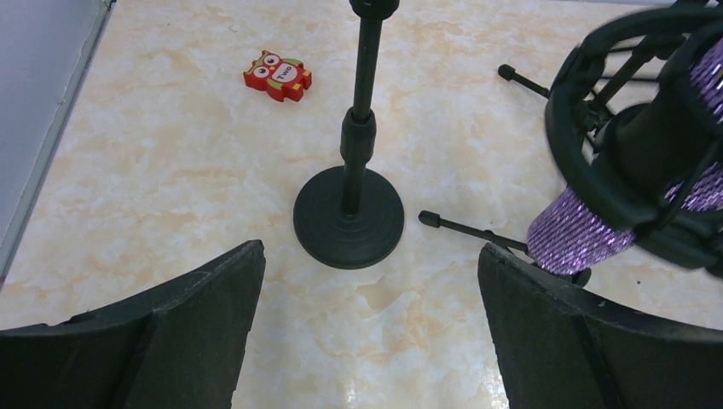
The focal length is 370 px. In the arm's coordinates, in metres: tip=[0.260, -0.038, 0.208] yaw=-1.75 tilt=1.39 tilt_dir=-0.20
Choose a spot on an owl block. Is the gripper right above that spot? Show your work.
Owl block: at (277, 76)
Spot straight below the gripper: (348, 340)
Offset right in the image ≈ -0.092 m
Offset up in the image ≈ 0.288 m
Image right, in the arm's axes = (cos(yaw), sin(yaw)) = (cos(-1.75), sin(-1.75)) = (-0.178, -0.984)
Image up, in the arm's axes = (-sin(yaw), cos(yaw)) = (0.984, -0.178)
Move = offset right × image right + offset up × image up = -0.092 × (-0.178, -0.984) + 0.288 × (0.984, -0.178) = (0.300, 0.039) m
New position = tip + move = (0.260, -0.038) + (0.300, 0.039) = (0.560, 0.001) m
Distance to move = √(0.300² + 0.039²) = 0.303 m
Lined up (within 0.02 m)? 0.303 ≥ 0.02, so no
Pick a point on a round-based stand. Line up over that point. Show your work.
Round-based stand: at (349, 242)
Spot straight below the gripper: (348, 340)
Offset right in the image ≈ -0.001 m
Offset up in the image ≈ 0.084 m
Image right, in the arm's axes = (cos(yaw), sin(yaw)) = (cos(-1.75), sin(-1.75)) = (-0.178, -0.984)
Image up, in the arm's axes = (-sin(yaw), cos(yaw)) = (0.984, -0.178)
Move = offset right × image right + offset up × image up = -0.001 × (-0.178, -0.984) + 0.084 × (0.984, -0.178) = (0.083, -0.014) m
New position = tip + move = (0.260, -0.038) + (0.083, -0.014) = (0.343, -0.052) m
Distance to move = √(0.083² + (-0.014)²) = 0.084 m
Already lined up (within 0.02 m)? 0.084 ≥ 0.02, so no
